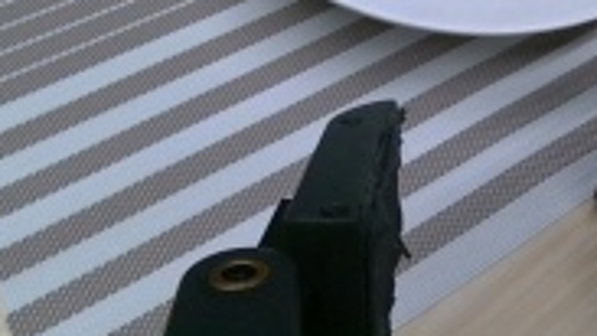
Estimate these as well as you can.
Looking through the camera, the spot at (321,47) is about 11.3 inches away.
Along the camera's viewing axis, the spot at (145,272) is 9.7 inches out.
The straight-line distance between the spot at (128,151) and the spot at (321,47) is 3.2 inches.
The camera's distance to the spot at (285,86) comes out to 11.0 inches.
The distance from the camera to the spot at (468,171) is 10.0 inches.
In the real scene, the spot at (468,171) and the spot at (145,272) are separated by 4.5 inches, point to point.
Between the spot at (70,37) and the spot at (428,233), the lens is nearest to the spot at (428,233).
